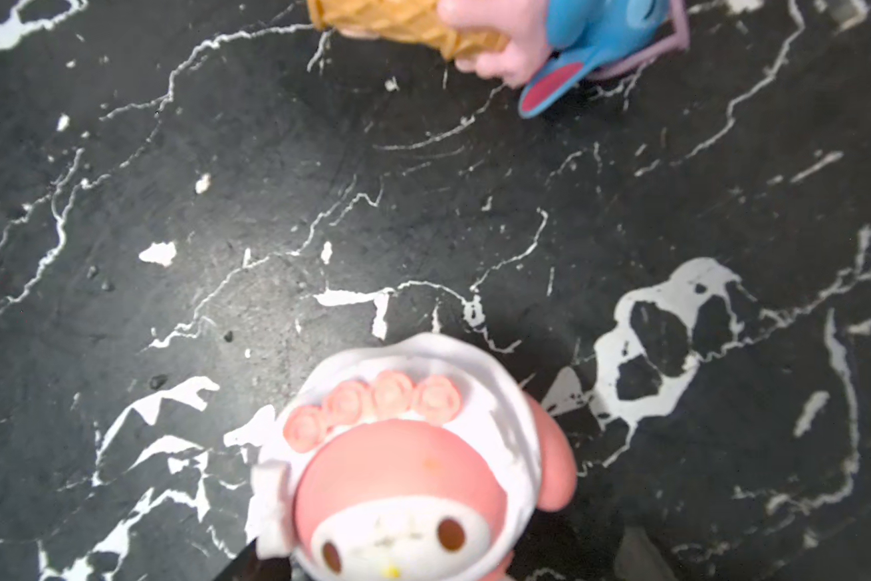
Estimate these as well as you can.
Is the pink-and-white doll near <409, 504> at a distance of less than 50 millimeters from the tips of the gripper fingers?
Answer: yes
